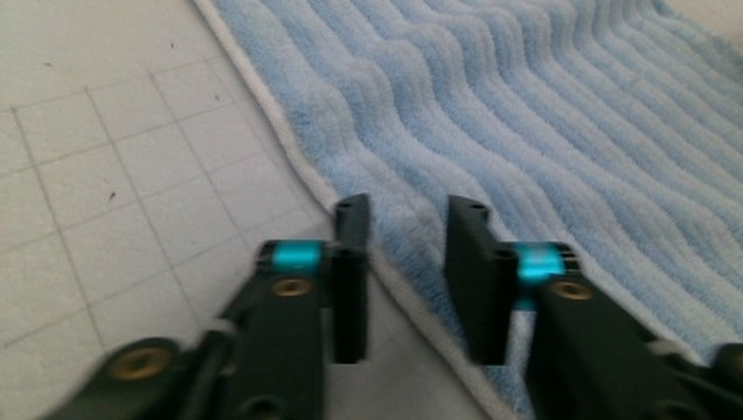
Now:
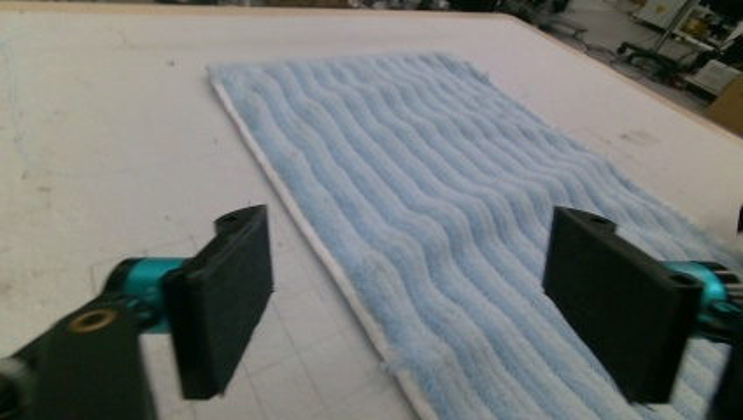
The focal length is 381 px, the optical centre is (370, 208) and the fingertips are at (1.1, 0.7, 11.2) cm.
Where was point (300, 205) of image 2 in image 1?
[233, 29]
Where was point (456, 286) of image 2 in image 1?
[441, 135]
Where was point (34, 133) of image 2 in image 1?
out of view
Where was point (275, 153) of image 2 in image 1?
out of view
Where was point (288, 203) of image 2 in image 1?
[217, 29]
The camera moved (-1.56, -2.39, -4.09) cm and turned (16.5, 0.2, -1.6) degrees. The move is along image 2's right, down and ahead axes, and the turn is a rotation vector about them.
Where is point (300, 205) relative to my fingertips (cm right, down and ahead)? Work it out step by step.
Same point in image 1: (233, 29)
Lens distortion: small
Without the rotation = (233, 29) rotated by (-16.5, -0.2, 1.6) degrees = (246, 146)
Parallax in y = 146 - 205 = -59 px
Pixels from centre = 146 - 208 = -62 px
Depth = (focal length · move down - pixels from centre · move ahead) / parallax = (381 · (-2.39) - (-62) · (-4.09)) / (-59) = (-910.59 - 253.58) / (-59) = -1164.17 / (-59) = 19.7 cm
Right of the camera = (x - centre x) · depth / focal length = (300 - 370) · 19.7 / 381 = -3.6 cm
Down from the camera = (y - centre y) · depth / focal length = (205 - 208) · 19.7 / 381 = -0.2 cm
Offset = (right, down, depth) - fingertips = (-3.6, -0.2, 19.7) - (1.1, 0.7, 11.2) = (-4.7, -0.9, 8.5) cm
Between the fingers? no
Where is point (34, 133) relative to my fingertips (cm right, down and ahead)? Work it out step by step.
Same point in image 1: out of view, so can't triangulate
Depth by eye ≈ 20.0 cm
Right of the camera ≈ -17.9 cm
Down from the camera ≈ -4.0 cm
Offset = (right, down, depth) - fingertips = (-17.9, -4.0, 20.0) - (1.1, 0.7, 11.2) = (-19.0, -4.7, 8.8) cm
Between the fingers? no
